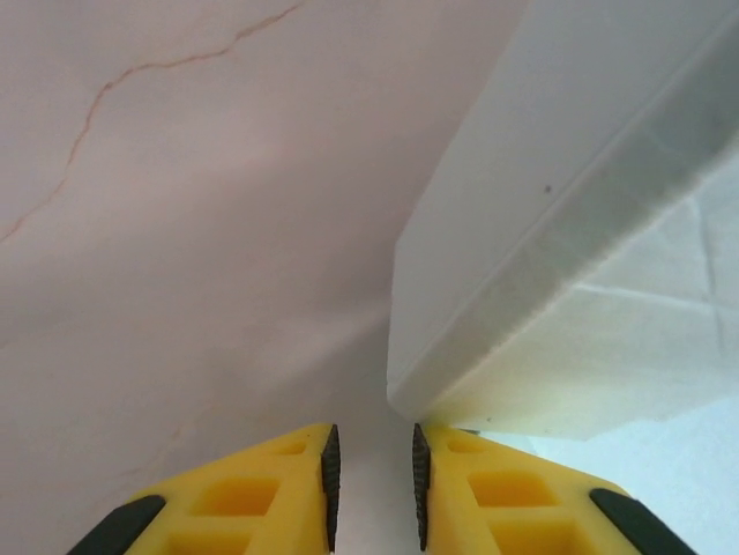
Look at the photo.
Query: Please report the distance between the lens and the box located at (577, 231). Use centimetres.
Result: 5.6 cm
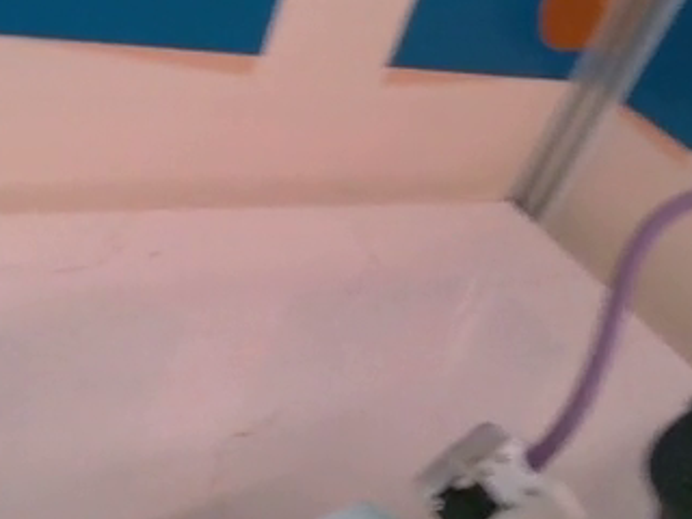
Query: Please report the distance between the lens and point (686, 483). Use centimetres.
Result: 23.6 cm
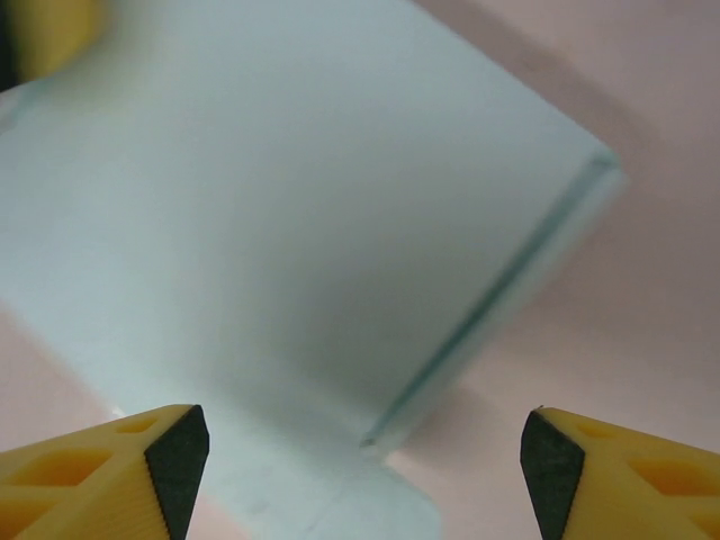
Query: Please report the distance between the lens and the box located at (281, 203). Use centimetres.
Result: 16.2 cm
